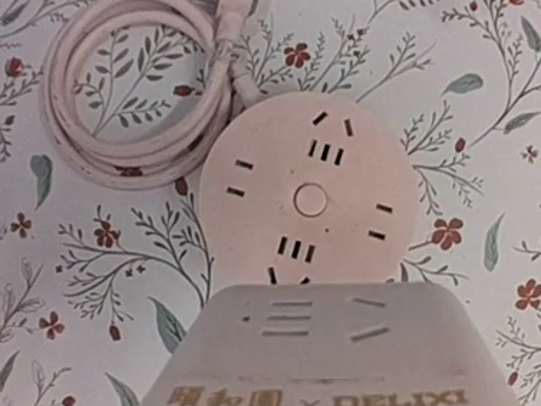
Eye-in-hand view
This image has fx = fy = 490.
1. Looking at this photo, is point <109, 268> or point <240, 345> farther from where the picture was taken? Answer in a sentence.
Point <109, 268> is the farther one.
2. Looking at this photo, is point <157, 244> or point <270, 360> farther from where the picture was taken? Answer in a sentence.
Point <157, 244> is the farther one.
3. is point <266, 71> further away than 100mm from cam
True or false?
True.
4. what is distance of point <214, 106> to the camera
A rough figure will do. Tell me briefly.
Approximately 232mm.
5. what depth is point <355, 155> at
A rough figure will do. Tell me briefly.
218mm or so.
